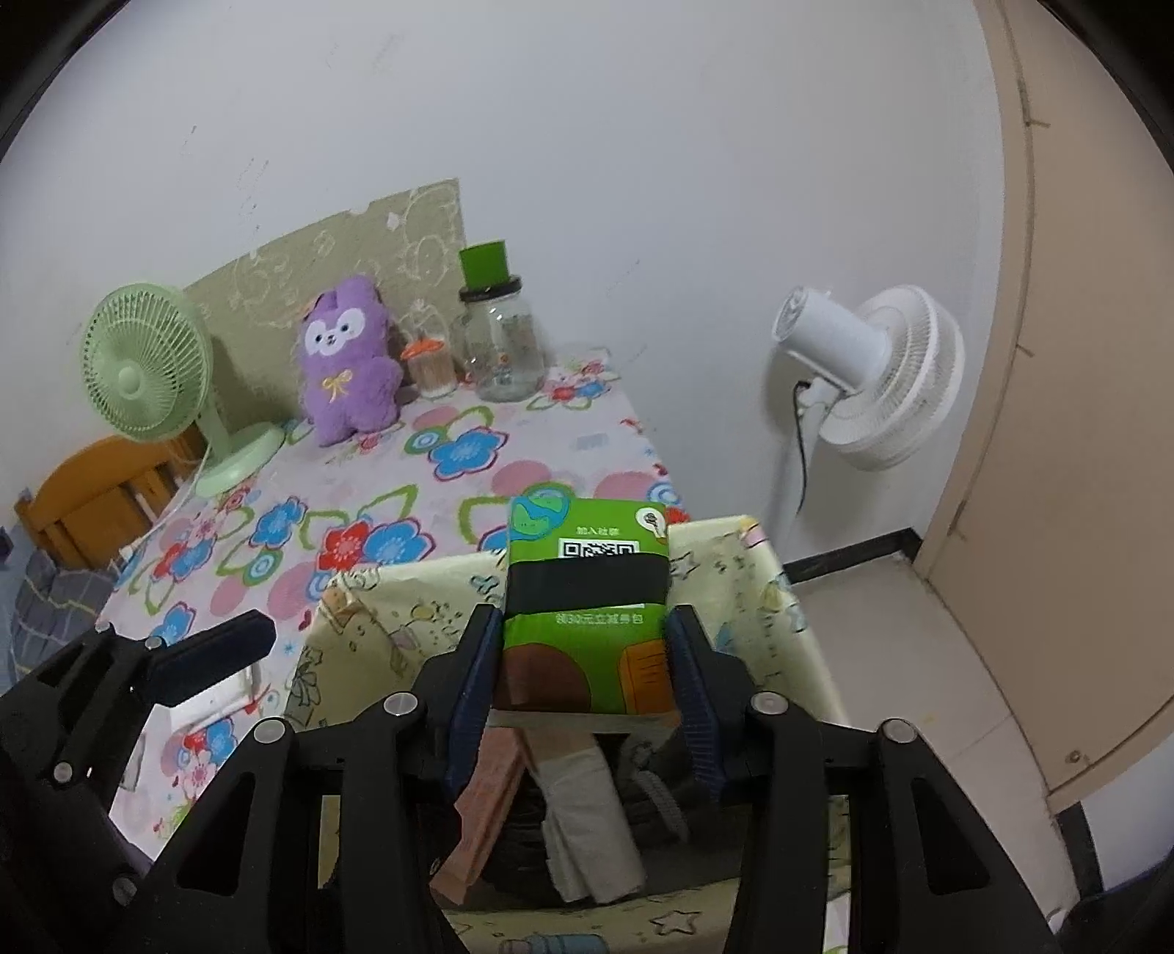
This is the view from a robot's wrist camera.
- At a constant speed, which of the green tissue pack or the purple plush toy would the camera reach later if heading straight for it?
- The purple plush toy.
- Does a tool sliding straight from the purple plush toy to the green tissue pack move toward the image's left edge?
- No.
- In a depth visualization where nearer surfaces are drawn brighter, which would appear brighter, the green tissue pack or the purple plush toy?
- The green tissue pack.
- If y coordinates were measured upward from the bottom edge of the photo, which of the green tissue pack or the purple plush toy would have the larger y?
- The purple plush toy.
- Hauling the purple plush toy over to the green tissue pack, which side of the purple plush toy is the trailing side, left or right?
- Left.
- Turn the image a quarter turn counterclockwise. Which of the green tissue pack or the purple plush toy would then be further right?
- The green tissue pack.
